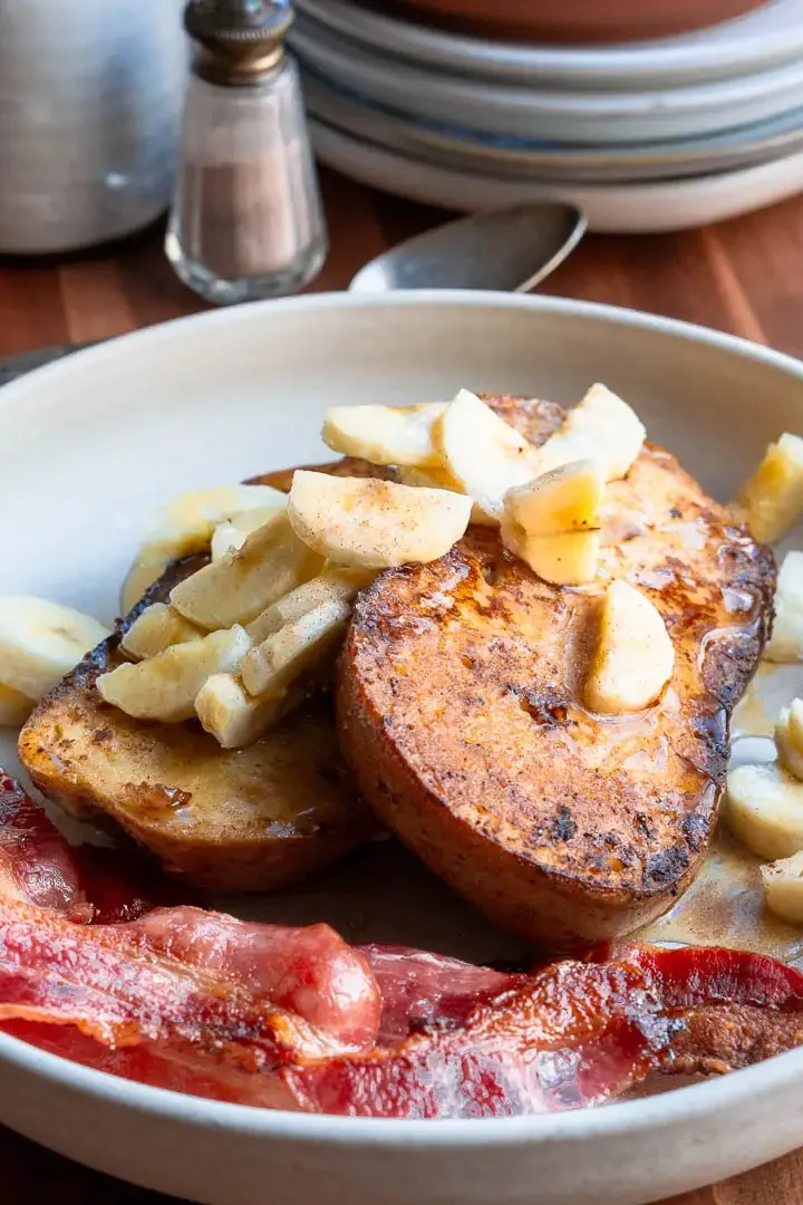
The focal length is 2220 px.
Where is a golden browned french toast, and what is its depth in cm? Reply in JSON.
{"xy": [525, 722], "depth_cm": 38.8}
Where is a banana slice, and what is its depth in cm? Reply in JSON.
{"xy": [375, 520], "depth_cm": 39.6}
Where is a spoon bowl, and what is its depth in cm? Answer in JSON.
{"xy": [480, 252], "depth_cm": 57.5}
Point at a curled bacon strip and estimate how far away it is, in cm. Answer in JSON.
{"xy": [274, 965], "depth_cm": 35.6}
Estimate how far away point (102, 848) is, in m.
0.40
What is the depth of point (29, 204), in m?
0.57
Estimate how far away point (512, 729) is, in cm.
38.7
